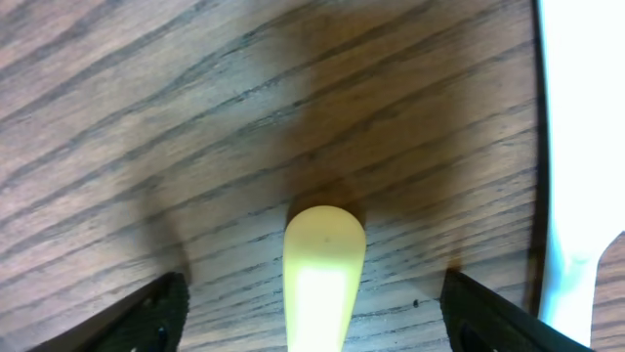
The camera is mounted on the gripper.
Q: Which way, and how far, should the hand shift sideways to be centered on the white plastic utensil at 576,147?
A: 6.5 cm right
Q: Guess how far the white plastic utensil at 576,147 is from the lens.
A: 7.6 cm
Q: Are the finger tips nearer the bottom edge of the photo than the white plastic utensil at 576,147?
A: yes
